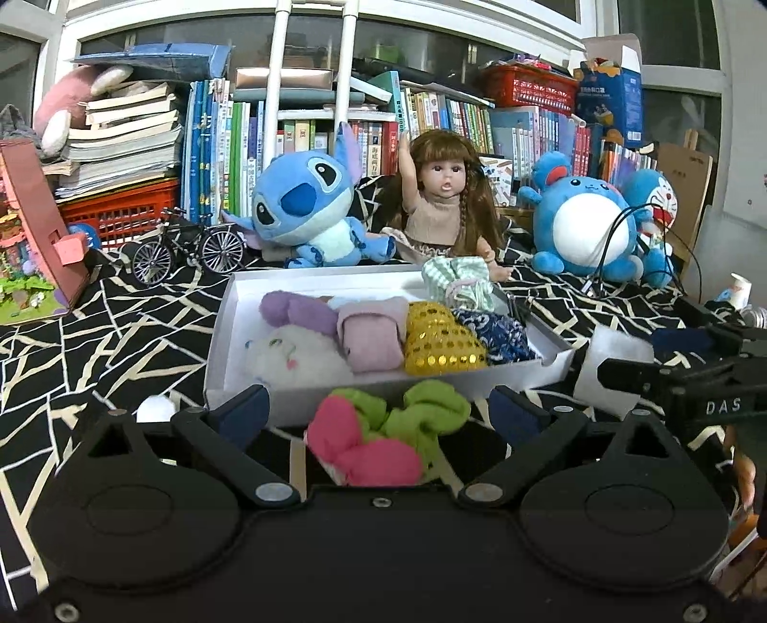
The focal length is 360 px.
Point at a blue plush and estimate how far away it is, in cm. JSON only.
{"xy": [305, 193], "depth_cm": 43.7}
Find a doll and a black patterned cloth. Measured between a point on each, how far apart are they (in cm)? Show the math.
Doll: at (440, 195), depth: about 52.3 cm
Black patterned cloth: at (129, 344), depth: about 29.6 cm
Gap in the image plane: about 40.3 cm
Depth gap = 52.3 - 29.6 = 22.7 cm
Straight-line distance = sqrt(gap in the image plane^2 + depth gap^2) = sqrt(40.3^2 + 22.7^2) = 46.3 cm
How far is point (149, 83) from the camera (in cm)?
39.4
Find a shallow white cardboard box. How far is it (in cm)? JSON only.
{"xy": [240, 323], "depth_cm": 35.4}
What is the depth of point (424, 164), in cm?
51.1
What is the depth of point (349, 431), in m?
0.176
